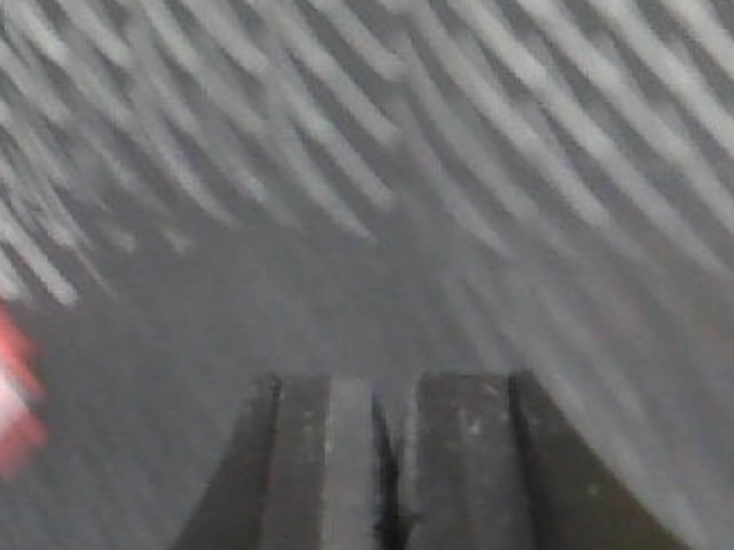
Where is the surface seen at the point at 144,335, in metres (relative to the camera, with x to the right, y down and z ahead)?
(-0.059, 0.016, 0.305)

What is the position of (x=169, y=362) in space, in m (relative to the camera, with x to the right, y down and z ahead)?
(-0.052, 0.023, 0.307)

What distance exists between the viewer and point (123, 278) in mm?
299

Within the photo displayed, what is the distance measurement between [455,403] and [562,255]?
0.179 m

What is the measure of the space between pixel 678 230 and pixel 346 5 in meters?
0.095

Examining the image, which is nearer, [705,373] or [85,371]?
[705,373]

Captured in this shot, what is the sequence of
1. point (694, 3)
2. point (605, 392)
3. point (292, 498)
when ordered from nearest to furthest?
1. point (292, 498)
2. point (694, 3)
3. point (605, 392)

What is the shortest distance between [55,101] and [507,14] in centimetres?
11.5

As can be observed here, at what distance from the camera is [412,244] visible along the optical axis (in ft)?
0.921

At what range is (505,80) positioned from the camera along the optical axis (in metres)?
0.261

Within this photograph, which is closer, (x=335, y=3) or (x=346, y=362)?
(x=335, y=3)

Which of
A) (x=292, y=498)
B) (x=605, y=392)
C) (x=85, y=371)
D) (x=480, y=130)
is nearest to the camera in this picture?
(x=292, y=498)

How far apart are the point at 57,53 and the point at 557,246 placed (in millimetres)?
132

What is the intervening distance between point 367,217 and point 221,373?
0.061 metres

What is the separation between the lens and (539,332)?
0.933 ft

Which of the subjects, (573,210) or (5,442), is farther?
(5,442)

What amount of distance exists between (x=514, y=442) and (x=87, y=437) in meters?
0.243

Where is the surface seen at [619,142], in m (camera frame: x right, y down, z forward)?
(0.059, -0.031, 0.261)

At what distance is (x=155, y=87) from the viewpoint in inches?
10.91

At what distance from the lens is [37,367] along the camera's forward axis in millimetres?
315

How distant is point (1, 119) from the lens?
288mm

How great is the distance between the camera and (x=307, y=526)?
0.085 m

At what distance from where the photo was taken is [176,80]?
27.5cm
